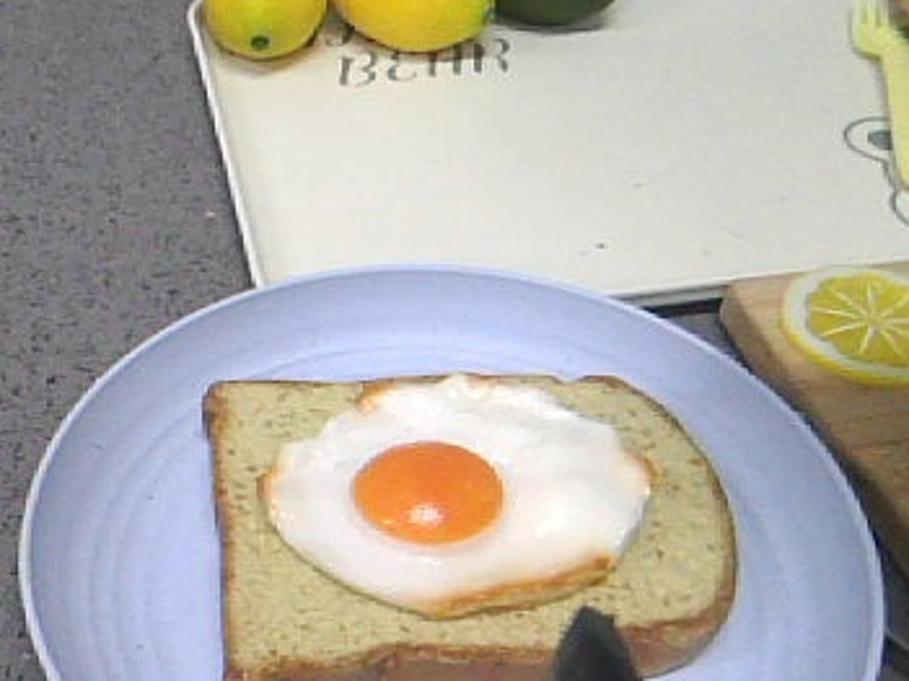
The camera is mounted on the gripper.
Considering the gripper fingers open to 260 mm, is the fried egg narrow enough to fit between them?
yes
Which way, left or right, should the bread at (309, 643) be dragged across the image to reach the fried egg?
right
Is the fried egg down or up from the bread as it appears in the image?
up
